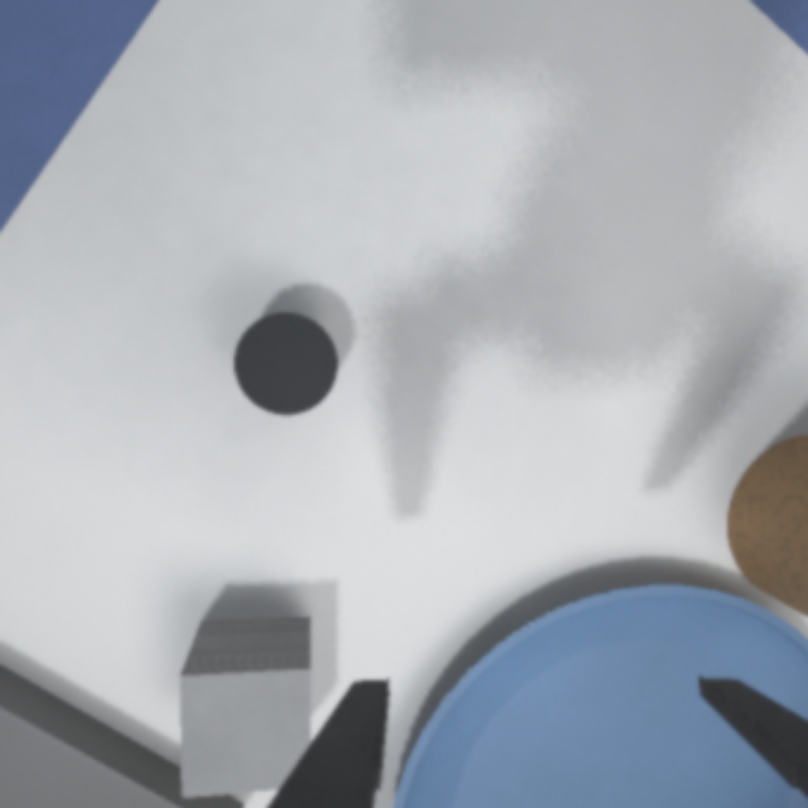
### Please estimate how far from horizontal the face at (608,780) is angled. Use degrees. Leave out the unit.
0

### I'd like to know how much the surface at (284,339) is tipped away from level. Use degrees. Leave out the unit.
0

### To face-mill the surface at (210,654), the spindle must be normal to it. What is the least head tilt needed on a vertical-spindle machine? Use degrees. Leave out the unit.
90

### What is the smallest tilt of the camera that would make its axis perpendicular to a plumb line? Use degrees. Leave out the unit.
80

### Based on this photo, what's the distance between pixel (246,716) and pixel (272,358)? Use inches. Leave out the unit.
3.6

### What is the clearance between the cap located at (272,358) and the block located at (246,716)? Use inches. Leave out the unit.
2.6

